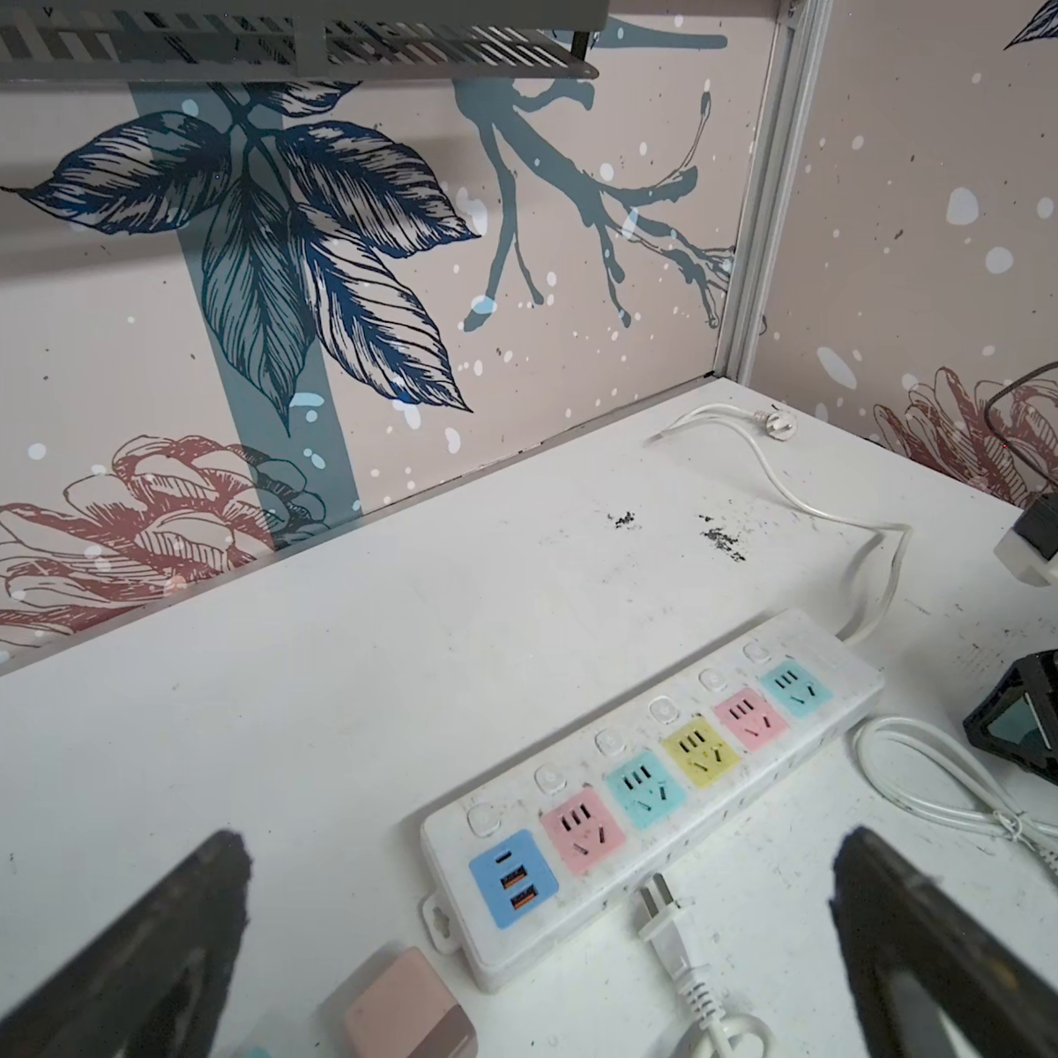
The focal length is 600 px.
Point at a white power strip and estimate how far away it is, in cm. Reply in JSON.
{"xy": [646, 786], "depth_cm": 32.9}
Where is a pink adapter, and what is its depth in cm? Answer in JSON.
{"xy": [408, 1009], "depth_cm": 25.3}
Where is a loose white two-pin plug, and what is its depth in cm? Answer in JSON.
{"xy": [664, 919], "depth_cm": 28.5}
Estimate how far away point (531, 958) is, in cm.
27.5
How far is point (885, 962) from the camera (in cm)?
8.2
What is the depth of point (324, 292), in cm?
49.6
